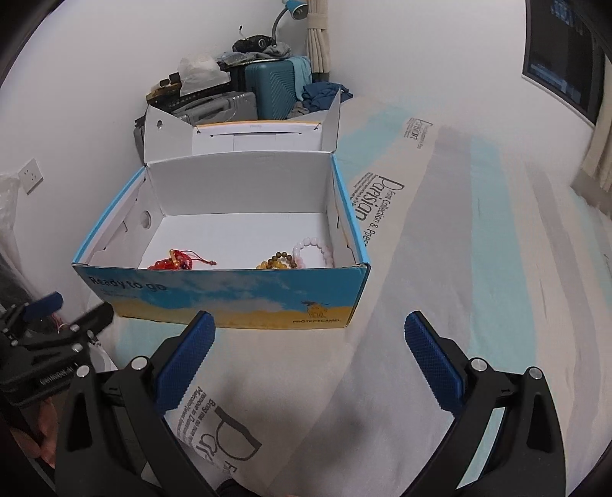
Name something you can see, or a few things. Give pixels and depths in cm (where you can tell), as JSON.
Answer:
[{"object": "corded bracelets", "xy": [180, 262]}, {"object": "box", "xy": [230, 302], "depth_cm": 22.2}, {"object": "beaded bracelets", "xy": [298, 256]}]

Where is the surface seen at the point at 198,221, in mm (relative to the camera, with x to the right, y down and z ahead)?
(-211, -51, 400)

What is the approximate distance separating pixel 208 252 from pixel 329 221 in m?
0.21

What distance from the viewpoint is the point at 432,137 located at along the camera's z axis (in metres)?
0.77

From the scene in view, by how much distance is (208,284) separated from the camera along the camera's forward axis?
0.20 metres

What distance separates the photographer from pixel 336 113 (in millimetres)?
346

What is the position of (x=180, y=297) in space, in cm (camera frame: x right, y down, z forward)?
(-13.7, 5.0, 21.4)

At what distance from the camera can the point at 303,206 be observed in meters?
0.42

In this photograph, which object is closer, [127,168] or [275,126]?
[275,126]

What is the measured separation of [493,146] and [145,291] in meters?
1.26

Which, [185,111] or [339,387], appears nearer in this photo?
[339,387]

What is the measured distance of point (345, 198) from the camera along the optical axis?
0.864ft

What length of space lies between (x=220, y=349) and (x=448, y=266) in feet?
1.20

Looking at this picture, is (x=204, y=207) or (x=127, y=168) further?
(x=127, y=168)

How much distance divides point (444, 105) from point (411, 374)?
3.755ft

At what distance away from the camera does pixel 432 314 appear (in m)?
0.29

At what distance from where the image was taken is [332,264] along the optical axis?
34.4cm

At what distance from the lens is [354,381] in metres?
0.23
